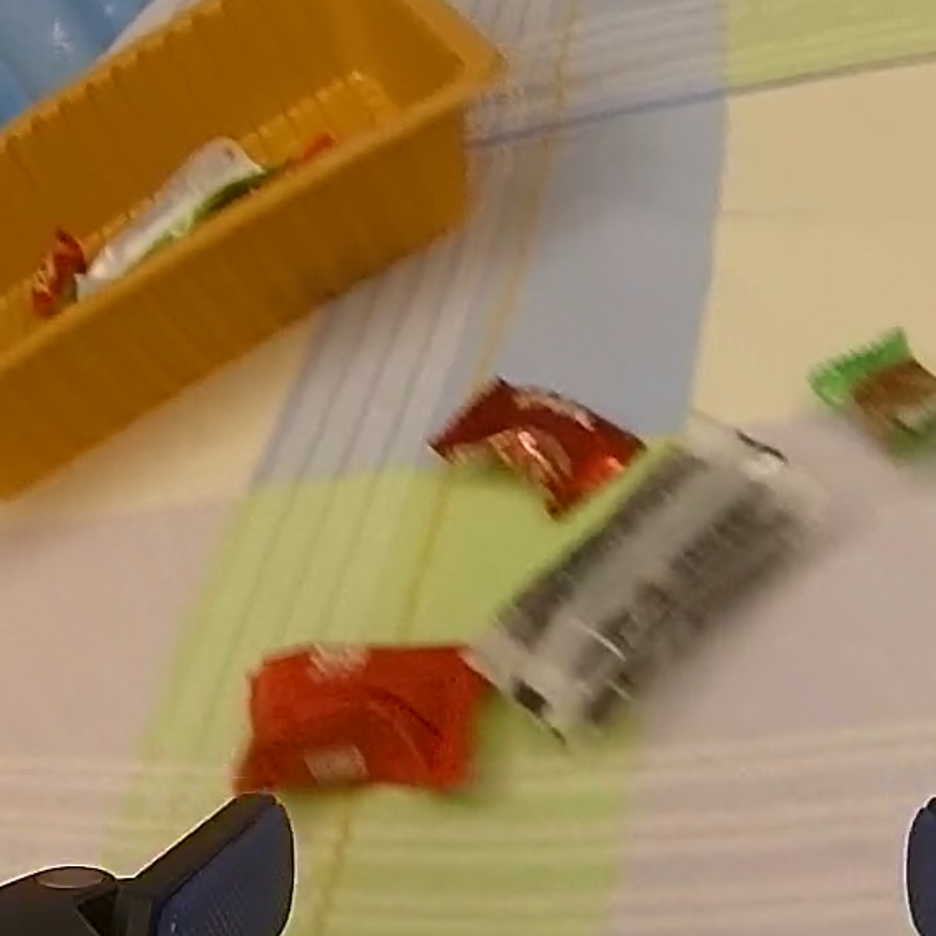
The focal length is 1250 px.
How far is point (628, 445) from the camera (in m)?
0.342
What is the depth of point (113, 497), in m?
0.417
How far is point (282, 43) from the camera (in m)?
0.533
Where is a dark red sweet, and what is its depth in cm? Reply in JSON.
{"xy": [540, 443], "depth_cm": 33.8}
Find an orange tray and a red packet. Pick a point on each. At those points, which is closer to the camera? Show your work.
Orange tray: pixel (341, 253), depth ≈ 42.8 cm
Red packet: pixel (365, 721), depth ≈ 28.8 cm
Depths: 28.8 < 42.8
Closer to the camera: red packet
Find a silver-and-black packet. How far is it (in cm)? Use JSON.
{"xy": [664, 576], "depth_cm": 28.4}
